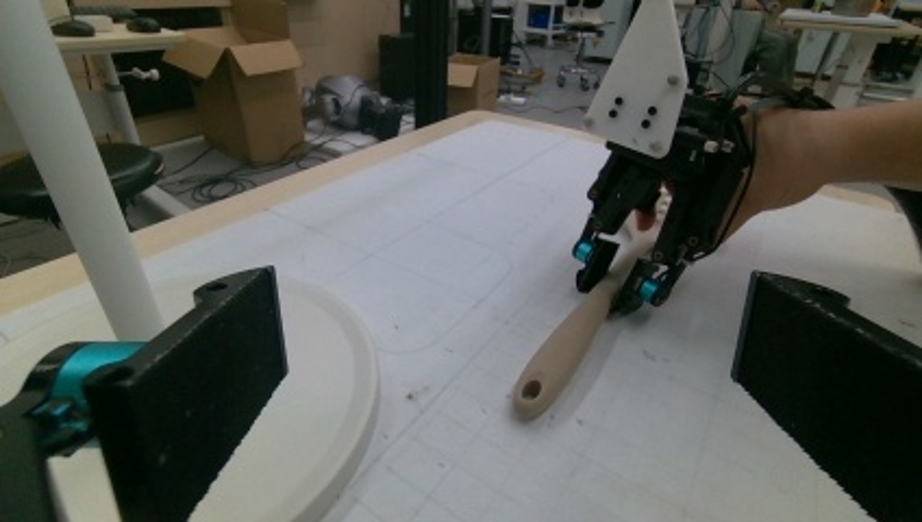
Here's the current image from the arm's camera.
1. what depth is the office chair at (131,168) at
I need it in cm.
98.6
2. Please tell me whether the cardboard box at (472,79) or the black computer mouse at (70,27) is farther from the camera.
cardboard box
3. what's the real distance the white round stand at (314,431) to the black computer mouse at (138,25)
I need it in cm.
163.9
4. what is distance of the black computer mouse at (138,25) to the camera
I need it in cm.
136.8
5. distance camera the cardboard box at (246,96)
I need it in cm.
200.2
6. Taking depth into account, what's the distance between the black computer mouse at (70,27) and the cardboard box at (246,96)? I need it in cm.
75.5
